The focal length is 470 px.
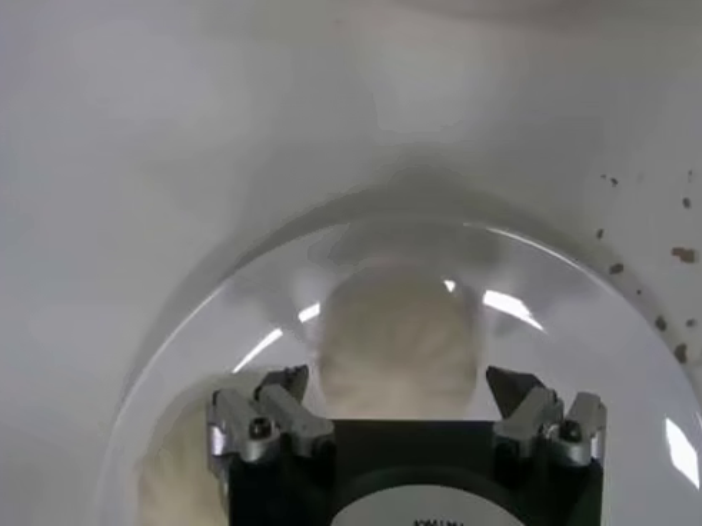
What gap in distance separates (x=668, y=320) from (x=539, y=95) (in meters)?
0.149

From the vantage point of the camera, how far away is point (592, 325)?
0.236 m

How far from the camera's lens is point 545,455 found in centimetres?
14.6

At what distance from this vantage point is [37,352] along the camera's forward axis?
26.3cm

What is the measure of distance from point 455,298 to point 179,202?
0.160 m

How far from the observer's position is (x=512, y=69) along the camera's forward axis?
264 millimetres

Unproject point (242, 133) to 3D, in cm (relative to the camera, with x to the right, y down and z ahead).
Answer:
(-6.0, -7.2, 26.6)

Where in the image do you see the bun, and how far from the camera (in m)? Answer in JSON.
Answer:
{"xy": [398, 342], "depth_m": 0.241}

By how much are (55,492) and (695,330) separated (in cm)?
36.8

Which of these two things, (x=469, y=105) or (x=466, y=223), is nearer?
(x=466, y=223)

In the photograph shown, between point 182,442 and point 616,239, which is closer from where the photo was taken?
point 182,442

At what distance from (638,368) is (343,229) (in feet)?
0.554

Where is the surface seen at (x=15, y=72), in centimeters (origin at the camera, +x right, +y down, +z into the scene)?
(-18.6, -10.6, 27.0)

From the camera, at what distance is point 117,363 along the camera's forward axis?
262 mm

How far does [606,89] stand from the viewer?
0.262 m

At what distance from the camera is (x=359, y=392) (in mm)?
253

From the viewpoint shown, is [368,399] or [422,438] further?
[368,399]

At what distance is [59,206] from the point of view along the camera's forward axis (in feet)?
0.873
